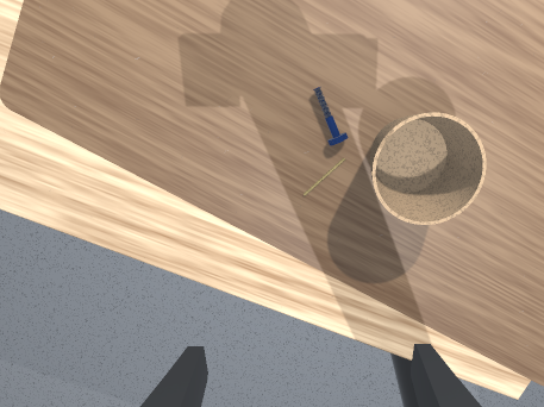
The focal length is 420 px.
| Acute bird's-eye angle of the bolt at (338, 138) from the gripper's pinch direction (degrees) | 66 |
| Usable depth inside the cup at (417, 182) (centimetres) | 8.1 |
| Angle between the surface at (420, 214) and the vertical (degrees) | 4 |
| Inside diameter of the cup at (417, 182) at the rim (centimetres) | 8.3 |
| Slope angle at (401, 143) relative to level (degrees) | 0 |
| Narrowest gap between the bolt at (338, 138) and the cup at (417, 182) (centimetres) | 2.4 |
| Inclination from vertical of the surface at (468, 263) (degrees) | 90 |
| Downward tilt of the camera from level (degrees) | 74 |
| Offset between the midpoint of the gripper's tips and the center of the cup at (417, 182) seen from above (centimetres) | 9.3 |
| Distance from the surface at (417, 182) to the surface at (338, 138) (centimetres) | 9.1 |
